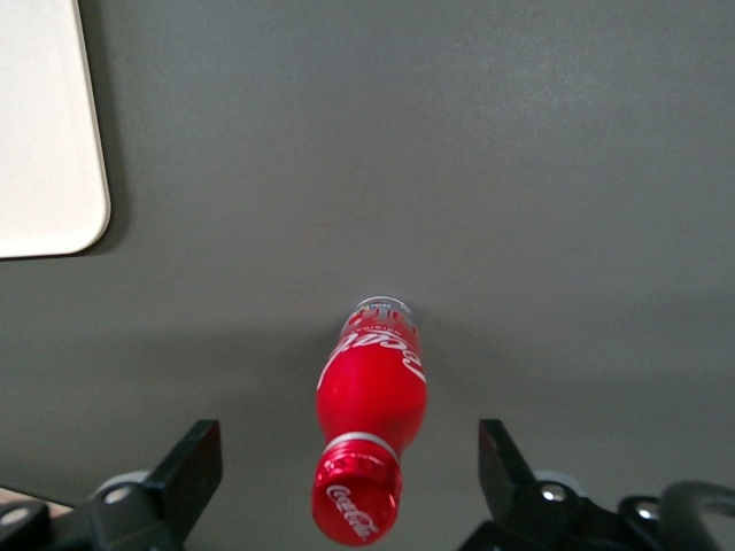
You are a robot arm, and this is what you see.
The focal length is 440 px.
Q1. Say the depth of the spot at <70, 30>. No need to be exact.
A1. 28 cm

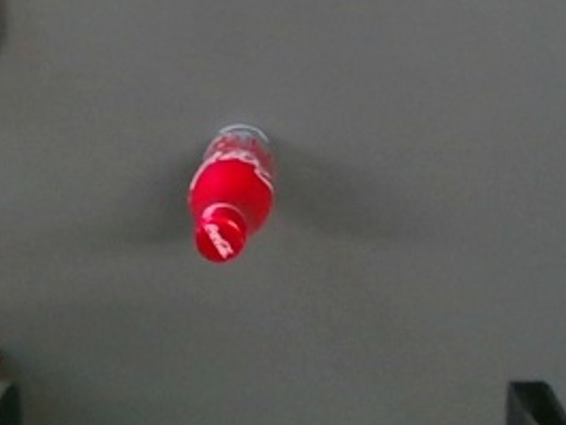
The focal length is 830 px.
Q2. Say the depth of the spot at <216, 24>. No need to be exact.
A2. 59 cm

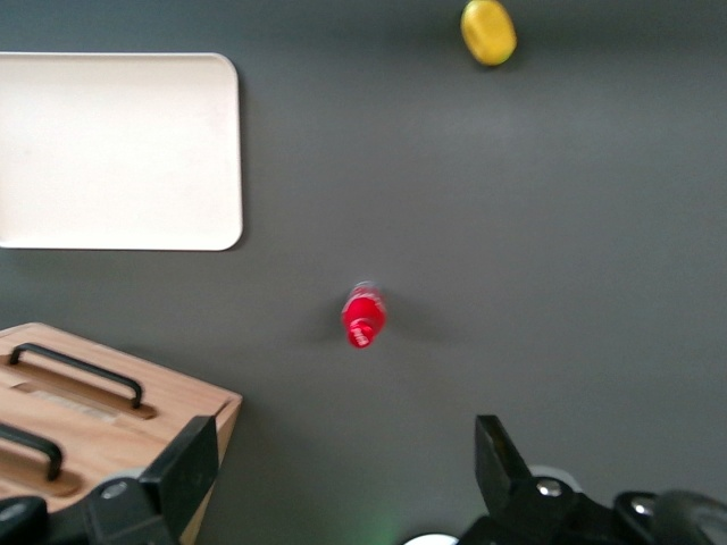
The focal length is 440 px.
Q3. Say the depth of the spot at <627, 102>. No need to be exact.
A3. 59 cm

